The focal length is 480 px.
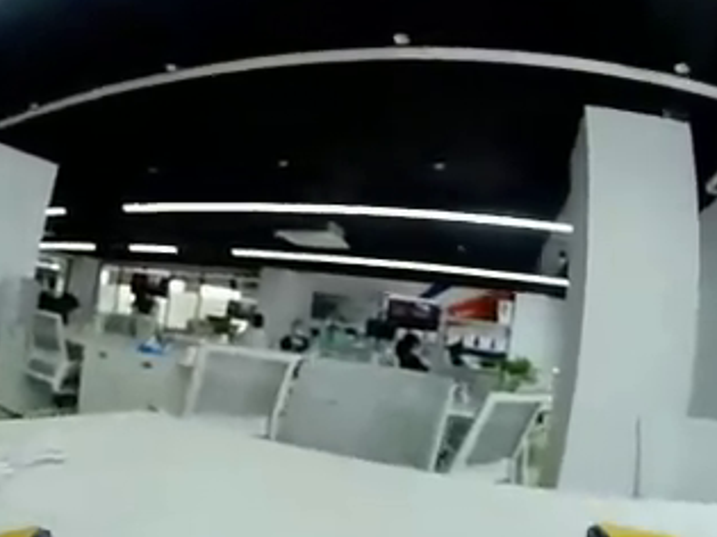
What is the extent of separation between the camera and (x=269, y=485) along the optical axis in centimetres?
69.0

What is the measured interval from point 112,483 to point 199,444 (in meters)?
0.313

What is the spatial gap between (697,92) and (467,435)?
222.5 centimetres

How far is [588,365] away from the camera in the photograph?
7.279ft

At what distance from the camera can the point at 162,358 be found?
8.411 feet

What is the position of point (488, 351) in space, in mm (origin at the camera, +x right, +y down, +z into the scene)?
(1239, 764, 4418)

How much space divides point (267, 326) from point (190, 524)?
4129 millimetres

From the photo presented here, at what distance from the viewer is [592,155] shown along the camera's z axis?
2.389 metres

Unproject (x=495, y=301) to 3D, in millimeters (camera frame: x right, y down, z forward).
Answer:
(1309, 294, 4488)

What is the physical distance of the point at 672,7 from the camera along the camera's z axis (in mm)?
1630

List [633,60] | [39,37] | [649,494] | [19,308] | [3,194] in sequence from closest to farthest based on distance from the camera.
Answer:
[649,494] → [633,60] → [39,37] → [19,308] → [3,194]

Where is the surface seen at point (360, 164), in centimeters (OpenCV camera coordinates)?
(2.6, -86.5, 396.0)

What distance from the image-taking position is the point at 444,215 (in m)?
4.508

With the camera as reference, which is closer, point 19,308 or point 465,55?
point 465,55

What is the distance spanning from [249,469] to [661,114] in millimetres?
2869

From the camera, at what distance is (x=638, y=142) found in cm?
231.0

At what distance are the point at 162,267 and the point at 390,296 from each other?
7.382ft

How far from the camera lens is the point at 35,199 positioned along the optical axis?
416.8 cm

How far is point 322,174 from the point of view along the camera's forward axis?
4254 millimetres

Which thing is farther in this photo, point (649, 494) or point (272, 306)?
point (272, 306)

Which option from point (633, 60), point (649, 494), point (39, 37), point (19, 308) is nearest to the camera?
point (649, 494)

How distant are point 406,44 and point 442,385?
1.942m

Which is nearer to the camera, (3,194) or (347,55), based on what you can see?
(347,55)
